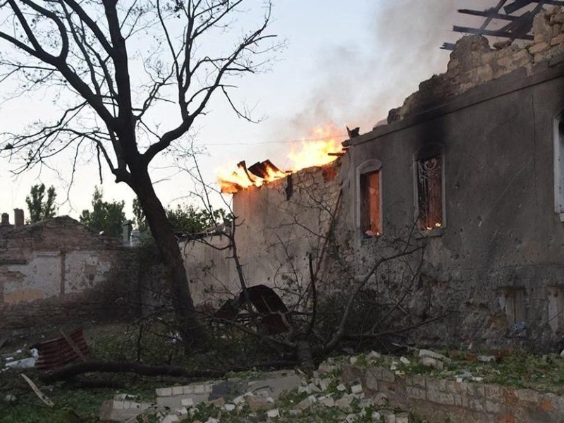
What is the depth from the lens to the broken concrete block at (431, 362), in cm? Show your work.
Edge pixels: (419, 360), (443, 364)
Physical size across the line of sight ≈ 24.8 cm
Size in pixels = √((443 - 419)² + (364 - 360)²) = 24 px
Focal length ≈ 730 px
Depth = focal length · physical size / size in pixels = 730 · 24.8 / 24 = 754.3 cm
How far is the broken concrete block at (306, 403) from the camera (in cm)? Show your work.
Edge pixels: (295, 408), (315, 396)
Physical size across the line of sight ≈ 22.8 cm
Size in pixels = √((315 - 295)² + (408 - 396)²) = 23 px
Depth = focal length · physical size / size in pixels = 730 · 22.8 / 23 = 723.7 cm
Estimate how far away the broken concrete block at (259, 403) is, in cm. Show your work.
Edge pixels: (248, 404), (274, 403)
Physical size across the line of sight ≈ 25.4 cm
Size in pixels = √((274 - 248)² + (404 - 403)²) = 26 px
Depth = focal length · physical size / size in pixels = 730 · 25.4 / 26 = 713.2 cm
